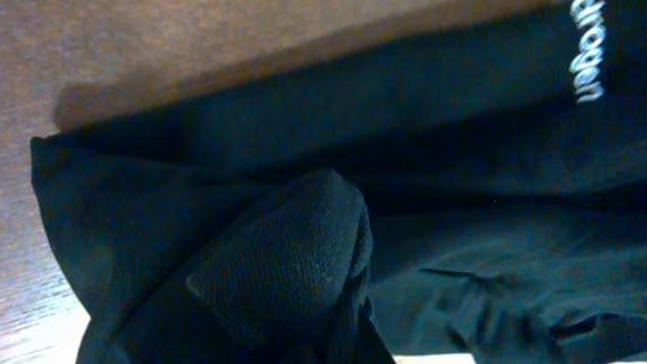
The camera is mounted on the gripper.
- the point at (366, 156) depth value: 16.7 cm.
- the point at (434, 32) depth value: 16.0 cm.
- the point at (552, 358) depth value: 20.0 cm.
- the point at (636, 127) depth value: 14.8 cm.
- the point at (484, 190) depth value: 16.0 cm.
- the point at (207, 142) depth value: 15.9 cm.
- camera depth of the point at (235, 65): 15.6 cm.
